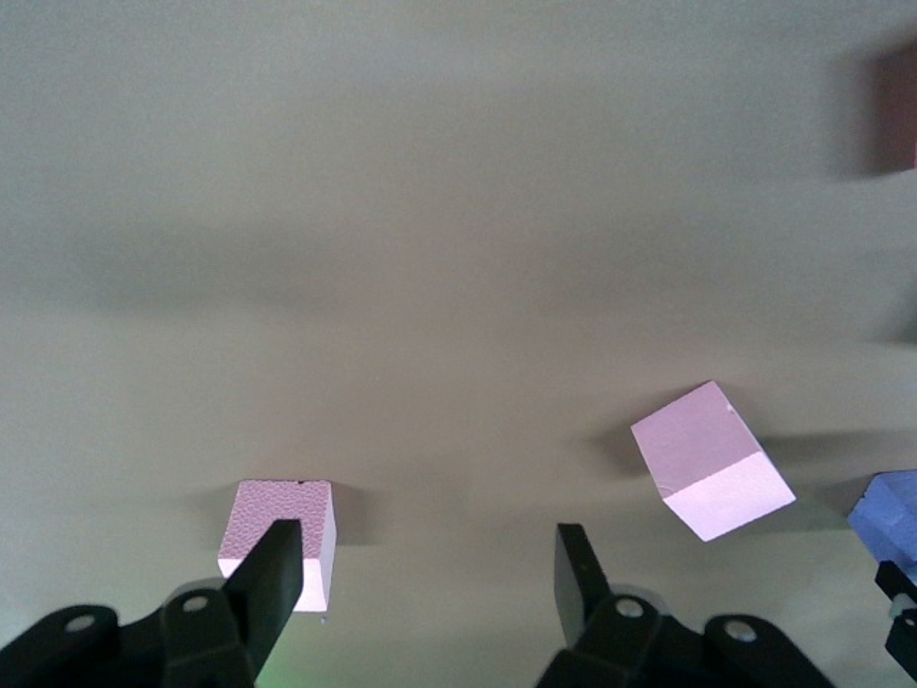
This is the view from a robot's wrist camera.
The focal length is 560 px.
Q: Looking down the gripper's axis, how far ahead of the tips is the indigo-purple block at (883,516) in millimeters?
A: 243 mm.
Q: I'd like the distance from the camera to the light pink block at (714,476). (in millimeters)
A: 308 mm.
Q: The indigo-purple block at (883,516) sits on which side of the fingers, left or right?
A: Right.
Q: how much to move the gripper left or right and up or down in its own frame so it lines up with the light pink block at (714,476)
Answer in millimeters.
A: Right 150 mm, down 21 mm.
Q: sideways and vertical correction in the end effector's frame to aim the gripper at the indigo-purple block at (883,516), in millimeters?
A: Right 325 mm, down 84 mm.
